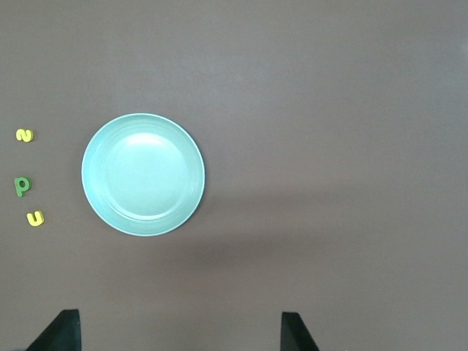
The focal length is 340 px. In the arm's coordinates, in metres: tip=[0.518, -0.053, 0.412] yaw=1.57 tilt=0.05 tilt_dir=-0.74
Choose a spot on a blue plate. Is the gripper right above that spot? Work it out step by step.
Blue plate: pixel (143, 168)
Spot straight below the gripper: (206, 193)
Gap right in the image ≈ -0.105 m
Gap up in the image ≈ 0.043 m
Image right, in the arm's axes = (cos(yaw), sin(yaw)) = (cos(1.57), sin(1.57)) = (0.001, 1.000)
Image up, in the arm's axes = (-sin(yaw), cos(yaw)) = (-1.000, 0.001)
Move = gap right × image right + gap up × image up = -0.105 × (0.001, 1.000) + 0.043 × (-1.000, 0.001) = (-0.043, -0.105) m
Goal = tip + move = (0.518, -0.053) + (-0.043, -0.105) = (0.475, -0.158) m
Length of the move = √((-0.043)² + (-0.105)²) = 0.113 m
Lined up (within 0.02 m)? 0.113 ≥ 0.02, so no
